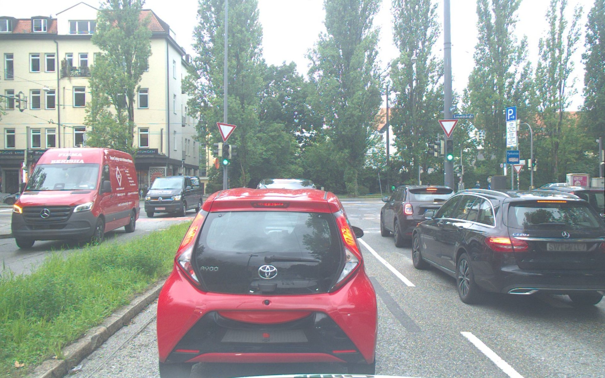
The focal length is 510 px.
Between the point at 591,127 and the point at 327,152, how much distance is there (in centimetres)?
3245

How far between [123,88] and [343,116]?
22.1m

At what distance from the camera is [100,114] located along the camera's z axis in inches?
2301

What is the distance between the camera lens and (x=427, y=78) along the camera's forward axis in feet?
200

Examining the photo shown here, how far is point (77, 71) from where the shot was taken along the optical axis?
58.2 metres

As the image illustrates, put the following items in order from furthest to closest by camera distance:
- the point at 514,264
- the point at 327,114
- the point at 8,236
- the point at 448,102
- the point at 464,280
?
the point at 448,102, the point at 327,114, the point at 8,236, the point at 464,280, the point at 514,264

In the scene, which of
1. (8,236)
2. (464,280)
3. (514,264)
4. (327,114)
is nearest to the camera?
(514,264)

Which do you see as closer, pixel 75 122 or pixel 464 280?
pixel 464 280

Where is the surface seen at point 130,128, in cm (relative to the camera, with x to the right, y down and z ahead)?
(-1863, -581, 5351)

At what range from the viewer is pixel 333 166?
58.8m

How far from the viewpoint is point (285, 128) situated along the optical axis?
65.4 m

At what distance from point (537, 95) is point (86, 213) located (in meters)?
60.2

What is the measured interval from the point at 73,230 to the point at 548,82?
203ft

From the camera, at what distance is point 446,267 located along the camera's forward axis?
25.8 feet

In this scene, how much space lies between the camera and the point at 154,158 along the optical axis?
57909mm

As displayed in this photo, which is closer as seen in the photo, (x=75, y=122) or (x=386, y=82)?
(x=386, y=82)

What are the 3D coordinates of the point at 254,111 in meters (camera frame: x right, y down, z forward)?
(-5.42, -7.24, 52.05)

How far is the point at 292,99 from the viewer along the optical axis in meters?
69.1

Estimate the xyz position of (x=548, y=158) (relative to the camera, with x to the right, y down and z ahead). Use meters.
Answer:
(29.03, -3.15, 61.37)

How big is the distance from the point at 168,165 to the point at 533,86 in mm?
41987

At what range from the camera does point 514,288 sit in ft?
19.6

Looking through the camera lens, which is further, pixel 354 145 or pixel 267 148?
pixel 267 148

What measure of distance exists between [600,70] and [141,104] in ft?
184
